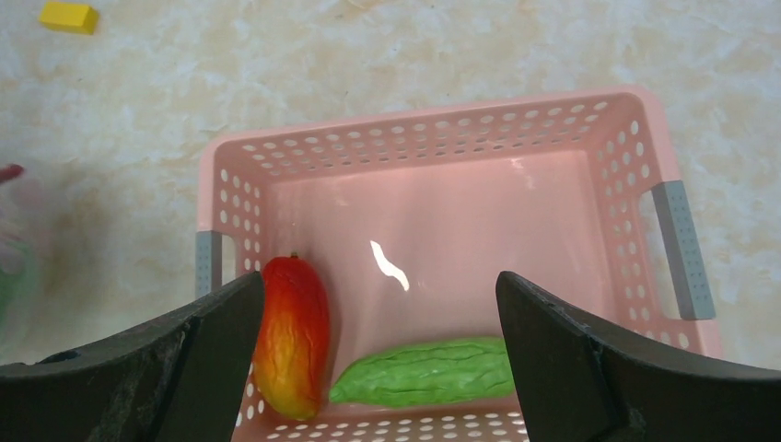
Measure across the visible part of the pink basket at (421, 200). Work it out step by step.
Actual span ~ 29.4 cm
Opposite edges: (198, 255), (691, 220)
Apparent span = sqrt((691 - 198)**2 + (255 - 220)**2) = 494 px
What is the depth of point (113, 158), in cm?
36.6
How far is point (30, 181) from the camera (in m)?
0.369
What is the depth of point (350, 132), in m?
0.268
